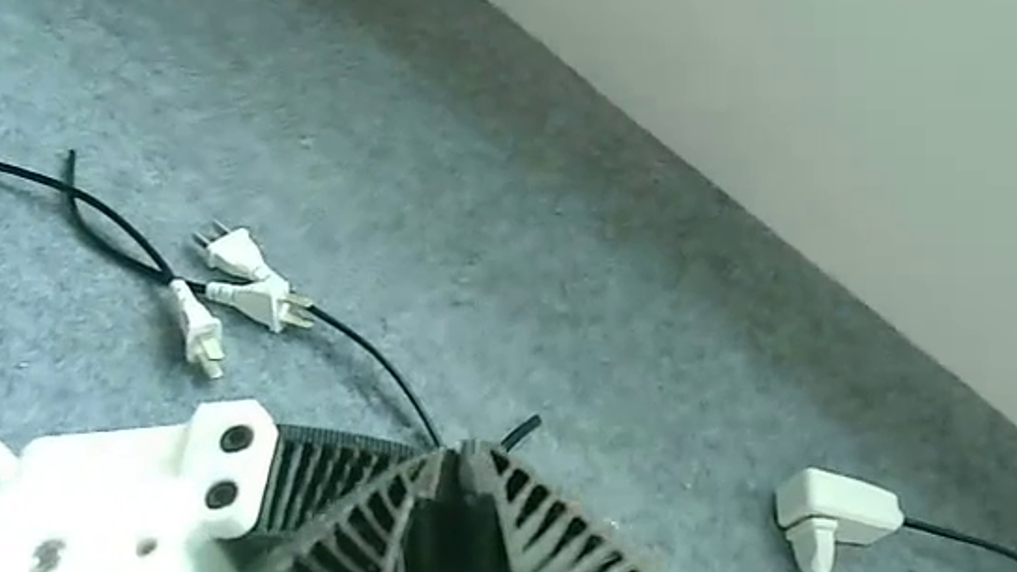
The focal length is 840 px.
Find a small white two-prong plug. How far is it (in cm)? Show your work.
Location: (200, 328)
Endpoints: (189, 289), (212, 378)
Apparent span = sqrt((212 - 189)**2 + (378 - 289)**2) = 92 px
Actual span ~ 3.9 cm
Distance = focal length * actual span / apparent span = 840 * 3.9 / 92 = 35.6 cm
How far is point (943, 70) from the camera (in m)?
0.430
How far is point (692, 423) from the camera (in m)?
0.381
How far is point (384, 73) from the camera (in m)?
0.462
